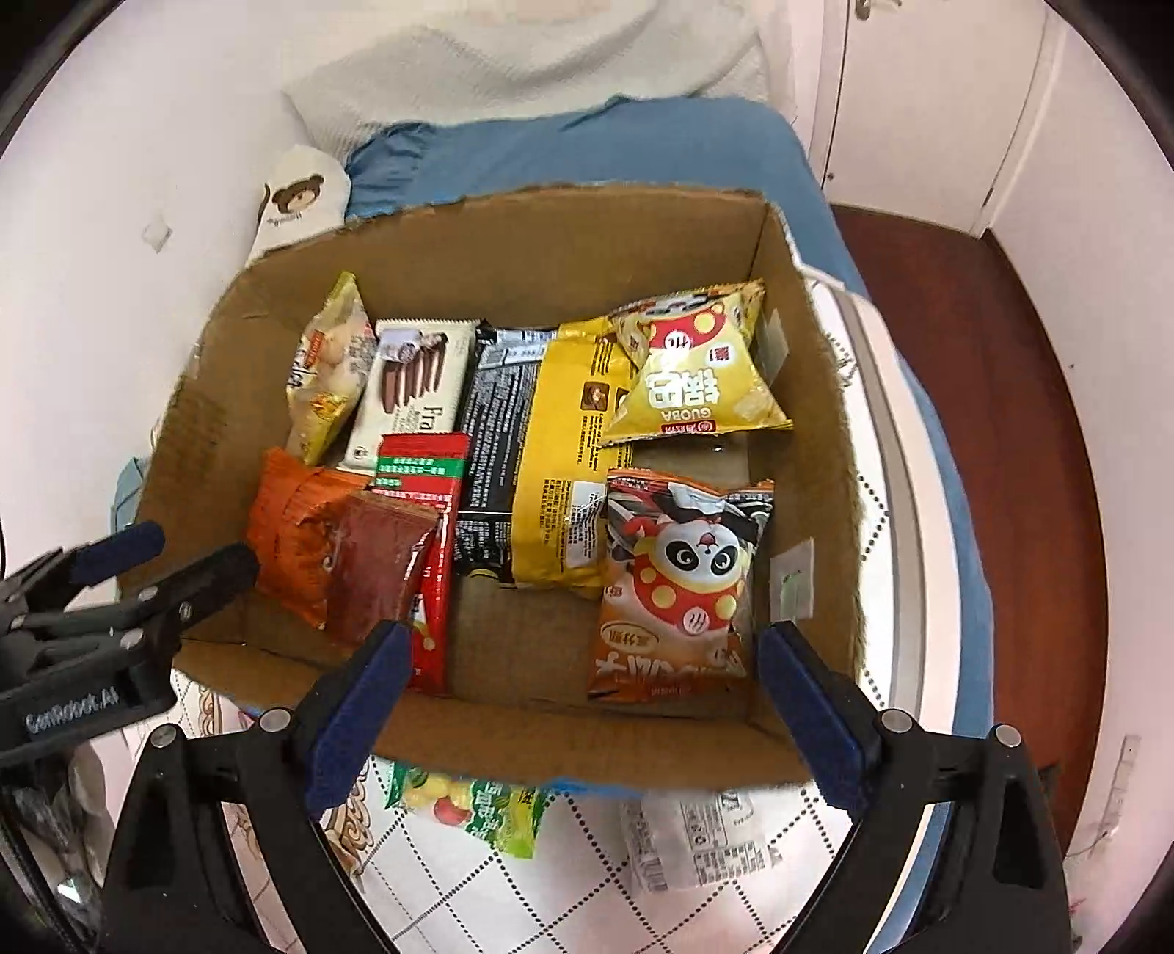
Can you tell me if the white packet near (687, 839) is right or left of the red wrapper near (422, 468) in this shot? Right.
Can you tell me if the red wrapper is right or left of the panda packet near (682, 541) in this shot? Left.
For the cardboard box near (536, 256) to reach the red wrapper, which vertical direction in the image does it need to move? Down.
